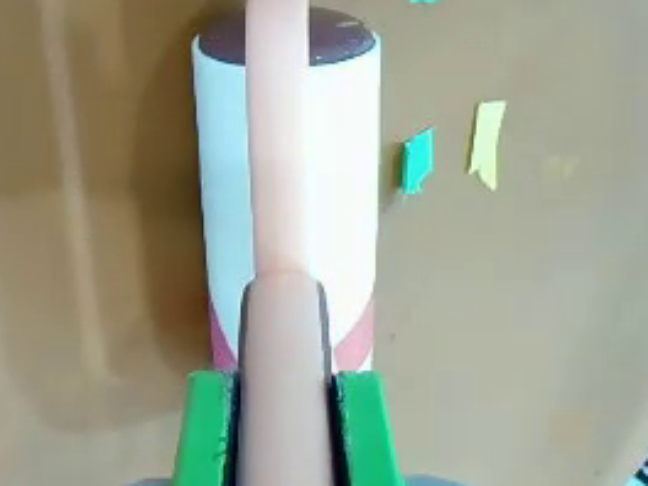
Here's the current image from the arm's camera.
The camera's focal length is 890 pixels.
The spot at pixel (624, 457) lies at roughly 27 inches from the camera.
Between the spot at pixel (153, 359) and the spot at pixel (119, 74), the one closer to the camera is the spot at pixel (119, 74).
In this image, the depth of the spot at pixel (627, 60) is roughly 16 inches.
